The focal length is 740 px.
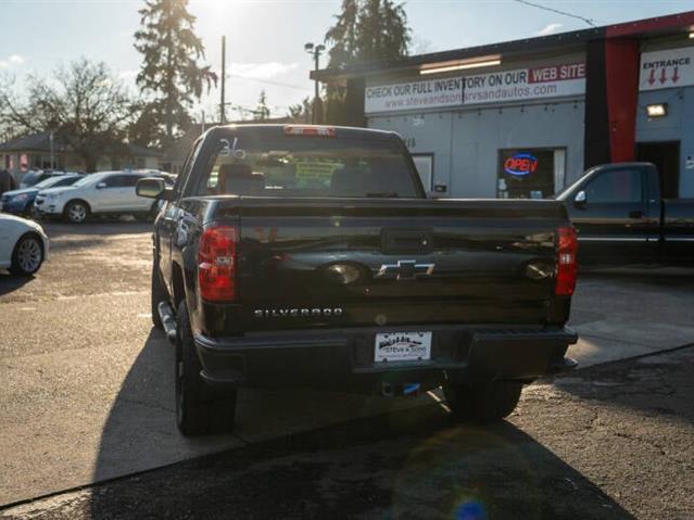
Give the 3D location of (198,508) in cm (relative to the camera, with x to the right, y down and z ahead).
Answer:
(-70, 118, 352)

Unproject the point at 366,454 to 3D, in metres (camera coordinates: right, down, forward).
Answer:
(0.11, 1.12, 4.30)

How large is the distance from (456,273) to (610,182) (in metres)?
8.84

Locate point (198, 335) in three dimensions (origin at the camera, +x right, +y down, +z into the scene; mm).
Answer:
(-765, 391, 3831)

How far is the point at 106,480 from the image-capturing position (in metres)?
3.86

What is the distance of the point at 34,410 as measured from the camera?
16.3 feet

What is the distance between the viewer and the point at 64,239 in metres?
18.1

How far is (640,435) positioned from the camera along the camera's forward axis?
15.2 feet

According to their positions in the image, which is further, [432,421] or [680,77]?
[680,77]

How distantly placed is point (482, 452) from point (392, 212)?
62.1 inches

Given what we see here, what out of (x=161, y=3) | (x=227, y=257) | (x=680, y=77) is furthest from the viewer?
(x=161, y=3)

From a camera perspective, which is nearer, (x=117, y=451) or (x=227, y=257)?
(x=227, y=257)

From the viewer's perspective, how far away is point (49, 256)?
14.1 metres

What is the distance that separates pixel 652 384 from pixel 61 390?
14.9ft

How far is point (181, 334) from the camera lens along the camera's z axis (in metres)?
4.38

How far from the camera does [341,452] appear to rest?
14.2 ft

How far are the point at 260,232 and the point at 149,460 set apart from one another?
149cm

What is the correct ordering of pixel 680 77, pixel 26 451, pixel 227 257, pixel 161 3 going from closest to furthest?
pixel 227 257 → pixel 26 451 → pixel 680 77 → pixel 161 3

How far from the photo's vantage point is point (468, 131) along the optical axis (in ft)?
62.8

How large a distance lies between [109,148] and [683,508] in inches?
2553

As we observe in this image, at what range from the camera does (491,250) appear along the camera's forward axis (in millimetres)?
3990

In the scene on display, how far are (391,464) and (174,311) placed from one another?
2365 mm
